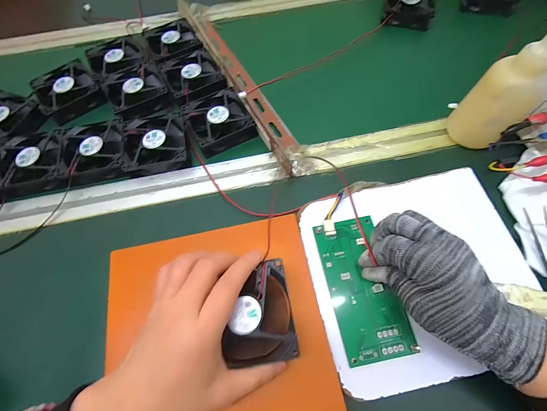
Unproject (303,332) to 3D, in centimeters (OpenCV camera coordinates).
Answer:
(2.8, 11.7, 25.7)

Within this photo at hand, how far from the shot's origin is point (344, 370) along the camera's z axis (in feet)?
0.812

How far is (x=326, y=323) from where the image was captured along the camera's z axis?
0.264 metres

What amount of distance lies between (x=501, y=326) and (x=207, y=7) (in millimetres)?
608

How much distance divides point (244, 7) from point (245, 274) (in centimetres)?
50.0

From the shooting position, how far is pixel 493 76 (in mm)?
298

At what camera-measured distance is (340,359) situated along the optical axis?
0.251 metres

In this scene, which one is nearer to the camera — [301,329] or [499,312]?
[499,312]

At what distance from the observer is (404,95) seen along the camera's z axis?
1.883ft

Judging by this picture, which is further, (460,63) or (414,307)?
(460,63)

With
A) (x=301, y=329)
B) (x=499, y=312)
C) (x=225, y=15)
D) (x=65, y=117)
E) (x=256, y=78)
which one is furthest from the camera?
(x=256, y=78)

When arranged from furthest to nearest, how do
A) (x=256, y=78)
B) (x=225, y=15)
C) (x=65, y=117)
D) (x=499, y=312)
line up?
(x=256, y=78)
(x=225, y=15)
(x=65, y=117)
(x=499, y=312)

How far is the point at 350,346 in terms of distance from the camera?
254mm

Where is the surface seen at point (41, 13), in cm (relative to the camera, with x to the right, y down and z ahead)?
(-50.1, -41.3, 59.9)

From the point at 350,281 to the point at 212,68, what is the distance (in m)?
0.372

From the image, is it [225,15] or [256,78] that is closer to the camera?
[225,15]

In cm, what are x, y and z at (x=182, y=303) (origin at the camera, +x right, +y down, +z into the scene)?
(-6.5, 7.0, 19.9)

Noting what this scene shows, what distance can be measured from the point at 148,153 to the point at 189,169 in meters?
0.055

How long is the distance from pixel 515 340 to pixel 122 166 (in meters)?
0.413

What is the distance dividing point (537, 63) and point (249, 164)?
0.310 meters

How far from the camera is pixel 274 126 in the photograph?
15.24 inches

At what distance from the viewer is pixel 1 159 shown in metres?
0.354

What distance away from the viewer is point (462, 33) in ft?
1.682
